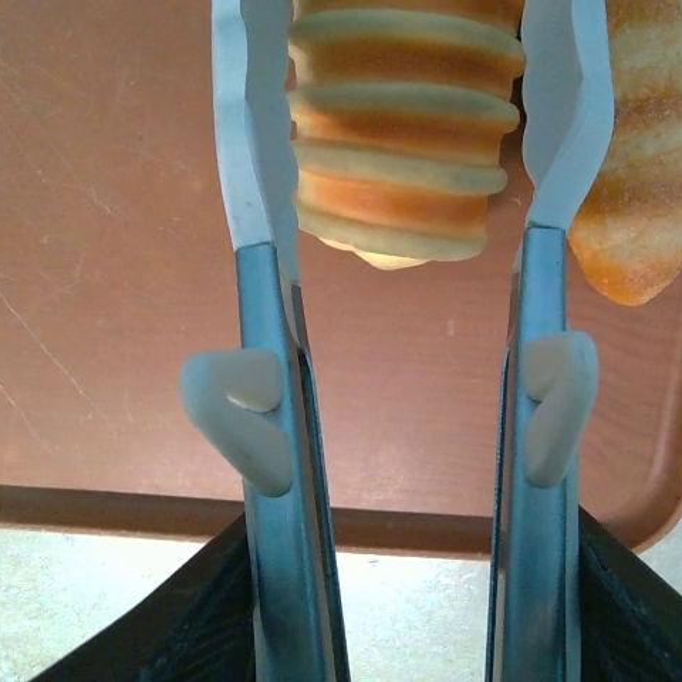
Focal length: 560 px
Suppose a toy car drives from the tray at (91, 283) straight to the photo's left side. Does it have to cross the middle of the photo?
Answer: No.
Suppose the robot wants the tray at (91, 283) to leave its view as fast as possible. Should it rotate the camera right or left?
Answer: Right.
